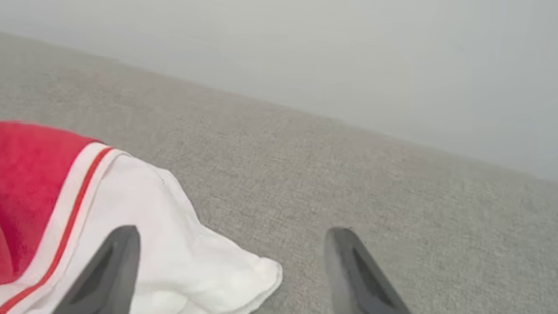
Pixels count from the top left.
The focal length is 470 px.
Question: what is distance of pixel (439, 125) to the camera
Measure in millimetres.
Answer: 550 millimetres

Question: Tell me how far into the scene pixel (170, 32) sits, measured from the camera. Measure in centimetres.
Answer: 58.5 centimetres

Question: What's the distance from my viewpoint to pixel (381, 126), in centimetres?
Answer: 57.1 centimetres

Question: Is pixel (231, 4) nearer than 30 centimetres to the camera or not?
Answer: no

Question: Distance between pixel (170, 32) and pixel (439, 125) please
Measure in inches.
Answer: 13.3 inches

